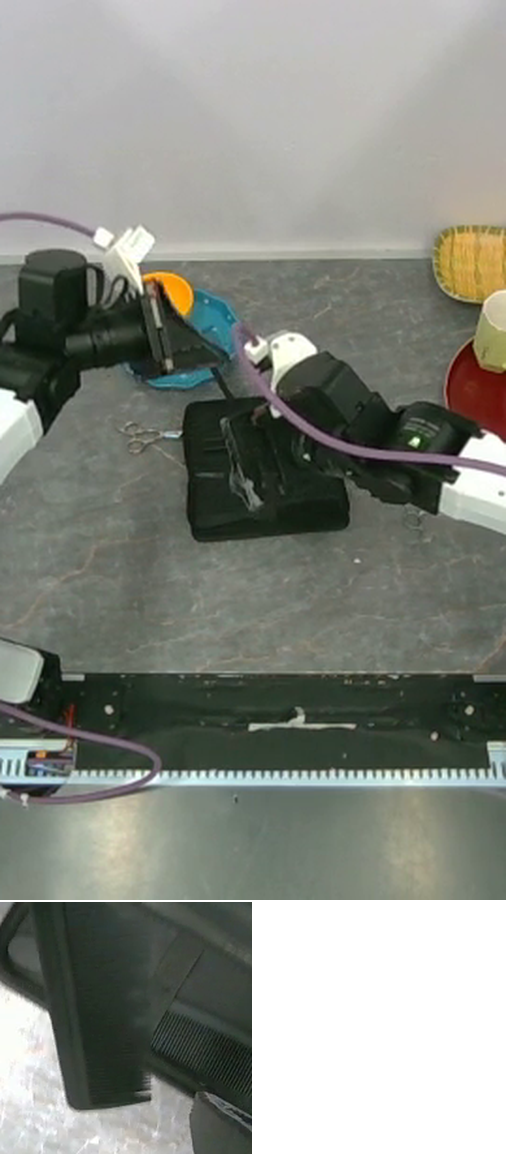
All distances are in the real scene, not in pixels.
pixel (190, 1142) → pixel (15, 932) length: 183 mm.
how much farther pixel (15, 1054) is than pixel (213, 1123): 218 mm.
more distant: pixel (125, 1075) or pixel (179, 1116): Pixel (179, 1116).
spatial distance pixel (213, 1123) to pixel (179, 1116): 214 mm.
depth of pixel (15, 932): 337 mm.
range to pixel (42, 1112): 352 mm.
